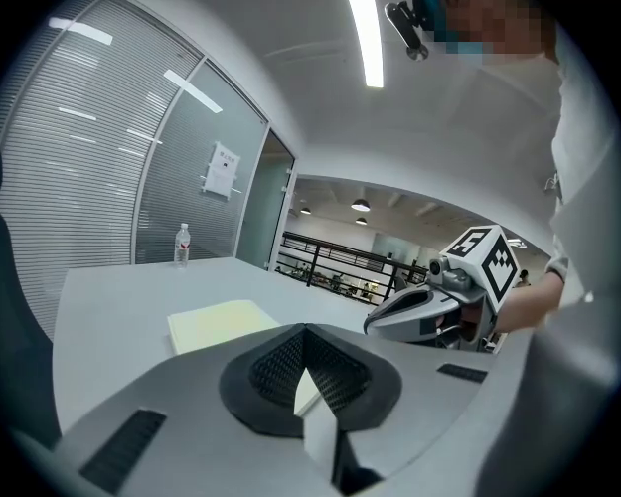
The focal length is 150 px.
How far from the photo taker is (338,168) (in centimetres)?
232.7

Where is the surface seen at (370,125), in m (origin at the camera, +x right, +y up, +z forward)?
(1.056, 2.162, 2.130)

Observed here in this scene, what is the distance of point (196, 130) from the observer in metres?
0.864

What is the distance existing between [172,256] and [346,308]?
4.576 feet

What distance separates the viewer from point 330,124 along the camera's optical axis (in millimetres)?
2371

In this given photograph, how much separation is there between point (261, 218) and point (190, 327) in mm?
2413

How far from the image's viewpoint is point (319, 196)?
15.726ft

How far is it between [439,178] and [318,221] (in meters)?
3.614

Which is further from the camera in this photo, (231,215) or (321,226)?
(321,226)

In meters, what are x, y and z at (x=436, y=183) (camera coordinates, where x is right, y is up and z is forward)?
(1.927, 1.000, 1.815)

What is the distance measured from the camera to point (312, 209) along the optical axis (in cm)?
486.1

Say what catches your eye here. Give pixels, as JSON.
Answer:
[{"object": "linear ceiling light", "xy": [367, 41]}]

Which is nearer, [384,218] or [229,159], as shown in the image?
[229,159]

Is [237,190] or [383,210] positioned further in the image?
[383,210]

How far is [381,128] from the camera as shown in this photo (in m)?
2.071

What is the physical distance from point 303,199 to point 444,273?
510.2 cm

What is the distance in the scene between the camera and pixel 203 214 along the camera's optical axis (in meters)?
1.196

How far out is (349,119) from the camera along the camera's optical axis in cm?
225.1
